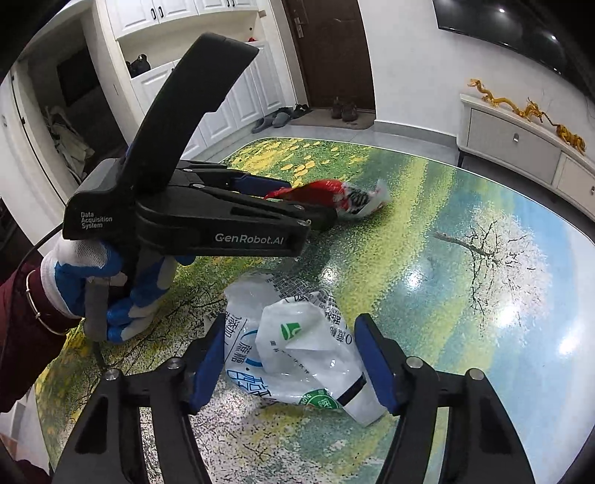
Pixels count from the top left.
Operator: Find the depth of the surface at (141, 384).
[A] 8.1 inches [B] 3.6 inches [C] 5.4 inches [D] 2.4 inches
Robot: D
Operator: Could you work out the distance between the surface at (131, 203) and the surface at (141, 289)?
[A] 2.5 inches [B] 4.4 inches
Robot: A
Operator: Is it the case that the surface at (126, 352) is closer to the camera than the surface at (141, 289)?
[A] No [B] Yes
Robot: A
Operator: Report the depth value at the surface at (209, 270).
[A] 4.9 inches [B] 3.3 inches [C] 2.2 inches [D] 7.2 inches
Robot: D
